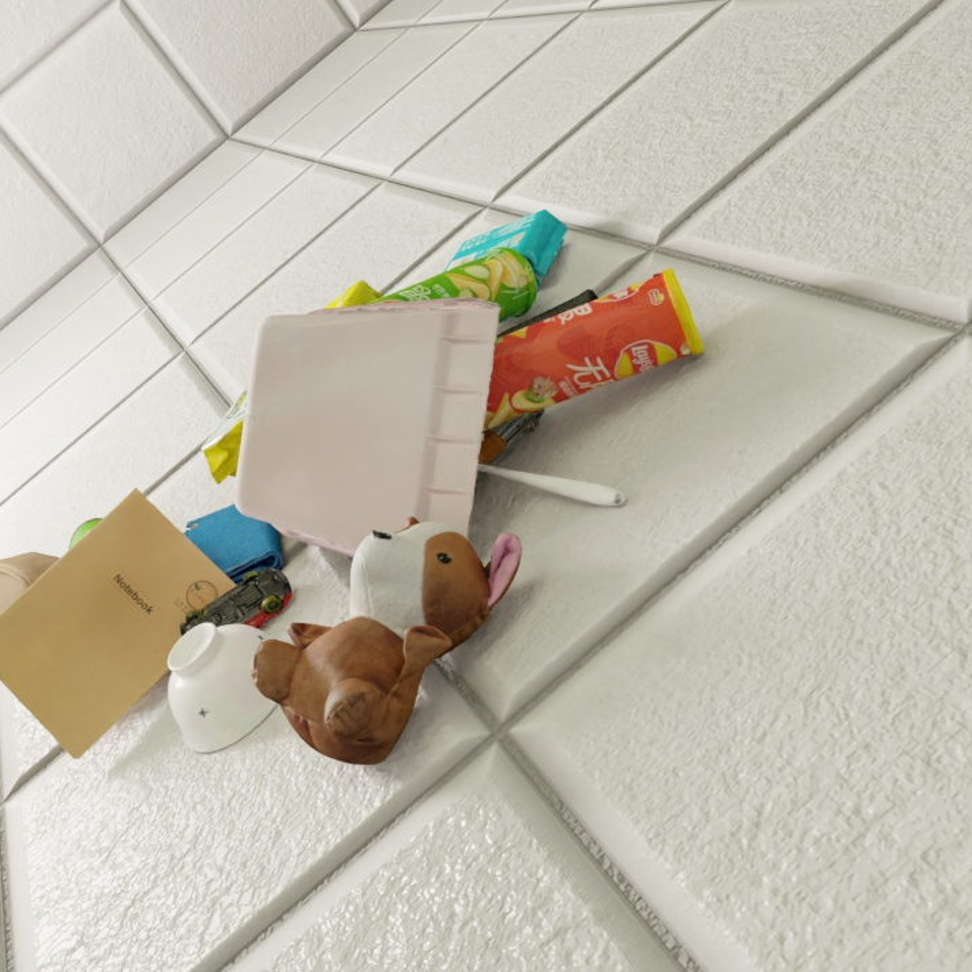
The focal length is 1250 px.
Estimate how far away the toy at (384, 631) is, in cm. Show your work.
Opposite edges: (504, 533), (339, 761)
Real span ≈ 19.7 cm
Apparent span = sqrt((504 - 339)^2 + (761 - 533)^2) = 281 px
Depth = focal length * real span / apparent span = 1250 * 19.7 / 281 = 87.6 cm
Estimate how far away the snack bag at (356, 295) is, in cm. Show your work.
Opposite edges: (366, 281), (208, 470)
Real span ≈ 25.1 cm
Apparent span = sqrt((366 - 208)^2 + (470 - 281)^2) = 246 px
Depth = focal length * real span / apparent span = 1250 * 25.1 / 246 = 127.5 cm
